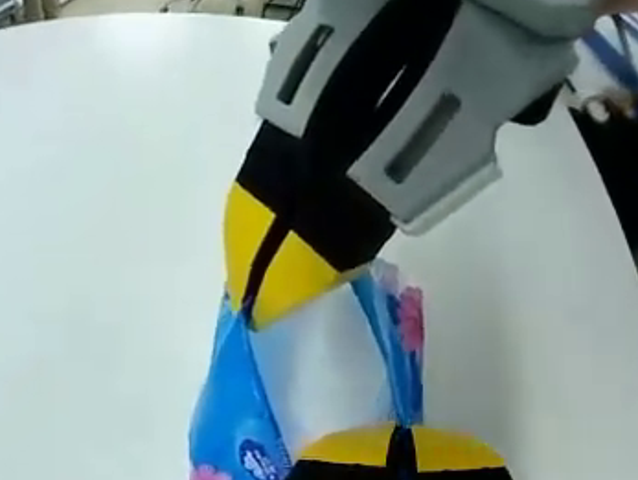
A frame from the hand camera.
Give me the depth of point x=249, y=414. Give it in millimeters. Answer in JSON.
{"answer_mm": 125}
which of point x=102, y=420 and point x=466, y=19 does the camera see from farther away
Answer in JSON.
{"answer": "point x=102, y=420"}
Let me know whether point x=436, y=252 is farther from the camera than 580 mm. Answer in JSON.
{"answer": false}
Which is further off, point x=223, y=120 or point x=199, y=238? Answer in JSON.
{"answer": "point x=223, y=120"}
Give me the depth of point x=471, y=285. Give it in millimeters. Answer in JSON.
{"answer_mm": 238}
How distant is point x=436, y=252 from point x=471, y=285 (millimeters)? Answer in JSON.
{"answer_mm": 33}
Judging from the image, how far is point x=199, y=238 from point x=466, y=19 (millimeters)? Answer in JSON.
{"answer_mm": 205}
Estimate the distance that separates point x=102, y=420 and point x=223, y=120. Give it in millimeters. Answer in JSON.
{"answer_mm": 247}
